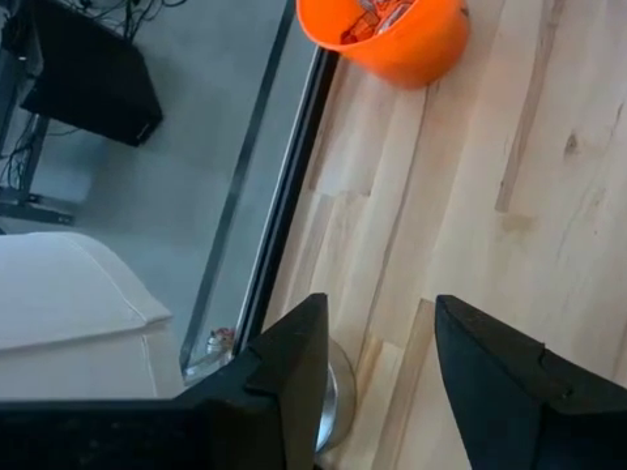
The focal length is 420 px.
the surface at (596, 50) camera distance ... 34 cm
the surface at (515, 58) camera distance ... 38 cm
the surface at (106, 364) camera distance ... 19 cm
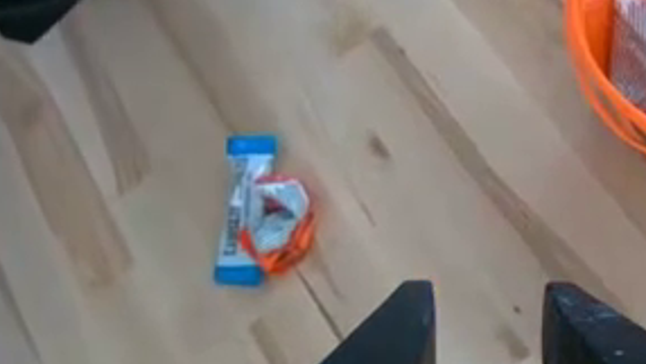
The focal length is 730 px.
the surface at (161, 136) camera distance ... 52 cm
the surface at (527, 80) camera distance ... 43 cm
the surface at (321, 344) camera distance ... 43 cm
